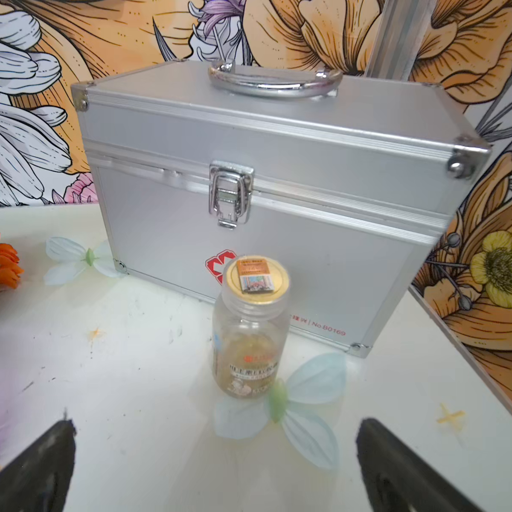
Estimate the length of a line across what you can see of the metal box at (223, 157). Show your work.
Real size ≈ 24.9 cm
Edge pixels: (76, 104), (440, 236)
Apparent size = √((440 − 76)² + (236 − 104)²) = 387 px
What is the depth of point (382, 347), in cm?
24.9
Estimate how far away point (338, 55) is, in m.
0.38
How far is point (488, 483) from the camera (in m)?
0.18
